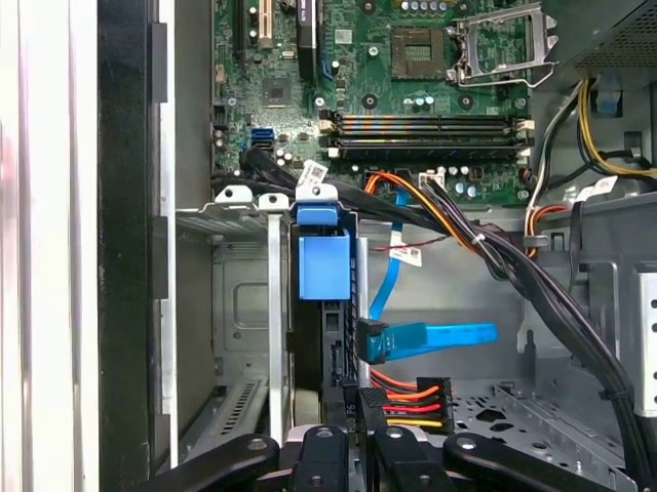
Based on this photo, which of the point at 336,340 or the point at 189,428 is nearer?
the point at 336,340

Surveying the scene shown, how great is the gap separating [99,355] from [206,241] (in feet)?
0.520

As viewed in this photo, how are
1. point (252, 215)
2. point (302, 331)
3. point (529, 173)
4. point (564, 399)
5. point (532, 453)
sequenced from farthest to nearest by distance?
point (529, 173) → point (564, 399) → point (532, 453) → point (252, 215) → point (302, 331)

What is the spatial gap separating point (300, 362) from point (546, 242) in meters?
0.204

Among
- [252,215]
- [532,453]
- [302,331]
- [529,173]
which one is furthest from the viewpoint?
[529,173]

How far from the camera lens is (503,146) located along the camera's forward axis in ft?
0.984

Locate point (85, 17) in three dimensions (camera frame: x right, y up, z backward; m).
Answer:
(-0.195, 0.189, -0.327)

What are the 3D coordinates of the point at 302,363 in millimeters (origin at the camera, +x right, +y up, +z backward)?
(-10, -48, -174)

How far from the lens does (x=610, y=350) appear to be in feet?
0.674

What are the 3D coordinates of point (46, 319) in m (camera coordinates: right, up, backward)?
(-0.224, -0.055, -0.324)

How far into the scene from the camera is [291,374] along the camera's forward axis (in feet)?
0.571

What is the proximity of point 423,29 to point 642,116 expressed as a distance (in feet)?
0.638

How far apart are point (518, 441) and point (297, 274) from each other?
0.583 ft

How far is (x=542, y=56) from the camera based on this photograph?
0.293 meters

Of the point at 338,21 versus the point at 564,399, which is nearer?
the point at 564,399

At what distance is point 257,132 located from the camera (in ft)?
0.999

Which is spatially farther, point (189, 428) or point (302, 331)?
point (189, 428)

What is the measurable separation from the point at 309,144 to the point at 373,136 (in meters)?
0.049

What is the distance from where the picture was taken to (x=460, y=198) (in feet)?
1.036

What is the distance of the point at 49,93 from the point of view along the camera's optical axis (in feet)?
1.067

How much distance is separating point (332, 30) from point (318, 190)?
0.677 ft

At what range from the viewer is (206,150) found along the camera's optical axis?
294 millimetres

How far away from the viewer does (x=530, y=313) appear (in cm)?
27.1
